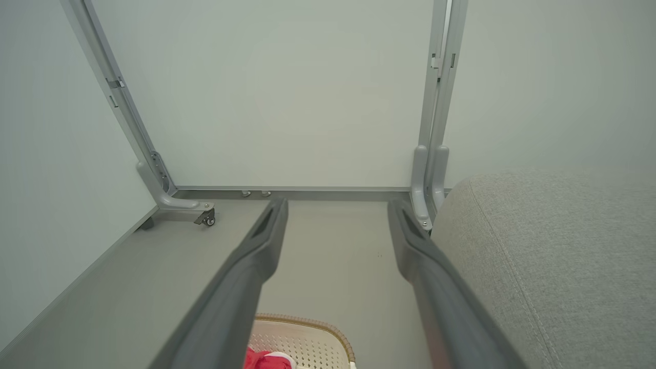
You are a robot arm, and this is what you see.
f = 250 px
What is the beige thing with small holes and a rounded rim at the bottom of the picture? It is a basket with something red and white inside.
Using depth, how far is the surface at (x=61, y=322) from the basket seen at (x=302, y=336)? 0.709 m
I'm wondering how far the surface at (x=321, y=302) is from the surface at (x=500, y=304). 0.440 m
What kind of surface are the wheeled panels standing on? A plain, smooth grey floor.
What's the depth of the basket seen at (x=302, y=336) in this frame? 0.448 m
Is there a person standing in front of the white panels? No, nobody is there.
